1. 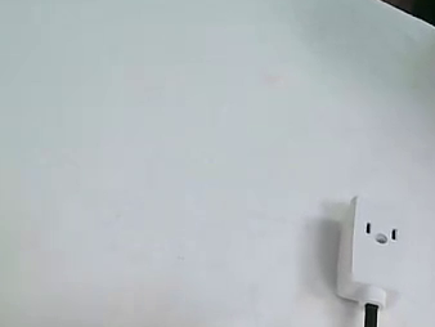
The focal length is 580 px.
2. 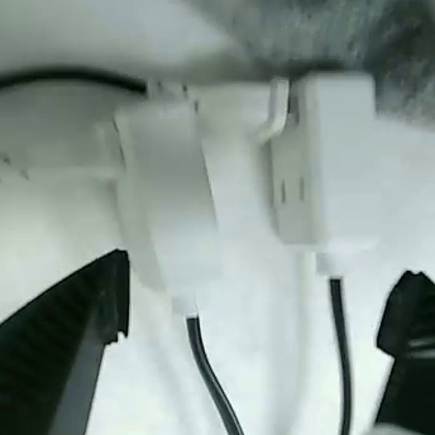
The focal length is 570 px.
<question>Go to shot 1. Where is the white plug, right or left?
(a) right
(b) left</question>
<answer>a</answer>
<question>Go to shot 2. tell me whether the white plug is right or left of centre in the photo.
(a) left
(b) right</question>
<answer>b</answer>
